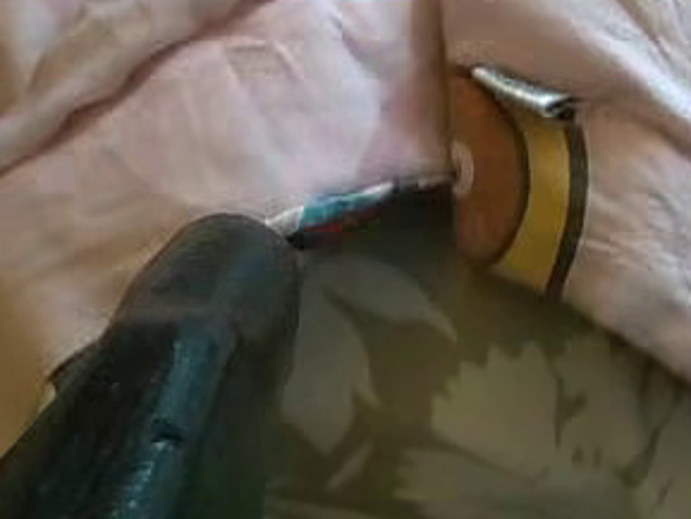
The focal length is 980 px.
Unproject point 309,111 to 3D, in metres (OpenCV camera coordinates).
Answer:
(-0.007, -0.033, 0.216)

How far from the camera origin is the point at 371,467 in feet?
0.966

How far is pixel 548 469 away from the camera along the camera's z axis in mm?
269

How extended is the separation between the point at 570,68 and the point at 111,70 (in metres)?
0.104

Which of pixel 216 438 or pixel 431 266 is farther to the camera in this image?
pixel 431 266

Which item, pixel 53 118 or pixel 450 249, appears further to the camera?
pixel 450 249

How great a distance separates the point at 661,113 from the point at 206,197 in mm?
106

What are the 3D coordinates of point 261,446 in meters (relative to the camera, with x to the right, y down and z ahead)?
(-0.007, 0.016, 0.085)

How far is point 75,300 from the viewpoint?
199 mm

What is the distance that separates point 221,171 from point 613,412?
12.9 centimetres

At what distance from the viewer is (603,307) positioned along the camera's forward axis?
0.219m

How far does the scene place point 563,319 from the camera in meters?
0.261

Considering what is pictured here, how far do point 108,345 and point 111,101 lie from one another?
5.98 inches

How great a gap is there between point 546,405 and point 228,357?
206 mm

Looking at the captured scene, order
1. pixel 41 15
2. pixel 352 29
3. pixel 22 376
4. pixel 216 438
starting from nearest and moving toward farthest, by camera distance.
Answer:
pixel 216 438 → pixel 22 376 → pixel 352 29 → pixel 41 15

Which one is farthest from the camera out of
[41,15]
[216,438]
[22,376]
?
[41,15]

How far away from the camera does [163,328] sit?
0.075m

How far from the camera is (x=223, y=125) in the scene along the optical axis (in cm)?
21.0

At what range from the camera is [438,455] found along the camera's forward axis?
280 millimetres

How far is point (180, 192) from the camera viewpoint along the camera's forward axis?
20.2cm

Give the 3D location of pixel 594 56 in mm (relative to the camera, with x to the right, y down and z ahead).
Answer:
(59, -48, 221)

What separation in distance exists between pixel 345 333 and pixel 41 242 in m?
0.096

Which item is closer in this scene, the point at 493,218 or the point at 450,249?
the point at 493,218
